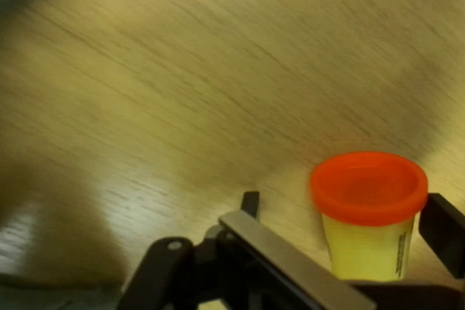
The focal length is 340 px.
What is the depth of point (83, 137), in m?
0.139
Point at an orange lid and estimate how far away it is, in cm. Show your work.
Pixel: (368, 184)
Edge pixels: (310, 188), (427, 188)
Size in the image = 427 - 310 = 117 px
Real size ≈ 4.8 cm
Distance = focal length * real size / size in the image = 340 * 4.8 / 117 = 13.9 cm
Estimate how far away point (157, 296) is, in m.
0.084
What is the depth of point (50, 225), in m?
0.147
